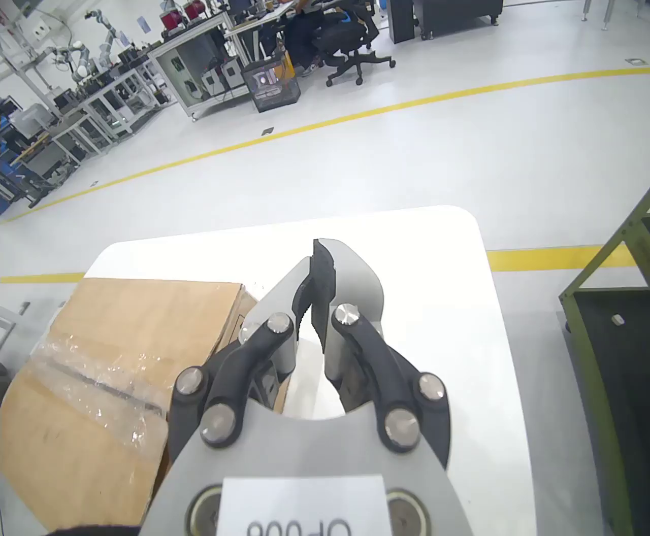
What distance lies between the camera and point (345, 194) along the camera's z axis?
1.45 metres

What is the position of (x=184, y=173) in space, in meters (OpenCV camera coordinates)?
(-1.286, -0.850, 2.370)

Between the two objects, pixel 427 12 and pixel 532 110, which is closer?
pixel 532 110

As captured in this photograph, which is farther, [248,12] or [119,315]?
[248,12]

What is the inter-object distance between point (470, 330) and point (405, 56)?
304.9cm

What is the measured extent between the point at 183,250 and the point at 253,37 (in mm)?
2832

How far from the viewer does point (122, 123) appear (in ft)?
12.79

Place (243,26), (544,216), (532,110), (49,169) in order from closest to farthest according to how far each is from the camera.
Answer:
(544,216)
(532,110)
(243,26)
(49,169)

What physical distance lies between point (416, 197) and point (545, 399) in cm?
97.1

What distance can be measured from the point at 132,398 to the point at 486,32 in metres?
3.59

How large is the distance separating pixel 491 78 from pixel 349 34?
1.28 meters

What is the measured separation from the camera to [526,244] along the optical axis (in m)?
0.94

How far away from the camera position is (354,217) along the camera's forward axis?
0.47 meters

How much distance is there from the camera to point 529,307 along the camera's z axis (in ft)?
2.67

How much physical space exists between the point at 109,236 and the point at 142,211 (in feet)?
1.15

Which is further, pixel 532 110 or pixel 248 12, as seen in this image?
pixel 248 12

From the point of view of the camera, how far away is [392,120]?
1.74 meters

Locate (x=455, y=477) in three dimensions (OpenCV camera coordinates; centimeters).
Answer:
(14.1, 21.5, 22.4)

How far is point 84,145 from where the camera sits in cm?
412.1

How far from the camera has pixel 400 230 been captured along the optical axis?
16.26 inches

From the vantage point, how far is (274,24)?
240.3 centimetres

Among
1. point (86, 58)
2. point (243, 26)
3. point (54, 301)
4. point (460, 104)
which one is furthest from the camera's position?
point (86, 58)

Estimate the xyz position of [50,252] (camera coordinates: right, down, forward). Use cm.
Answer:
(-278.0, -9.0, 241.2)
